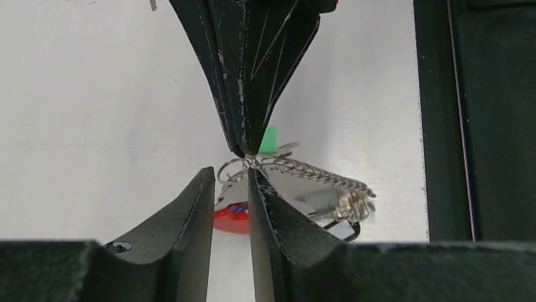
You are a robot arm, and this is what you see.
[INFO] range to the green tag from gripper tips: 23.0 centimeters
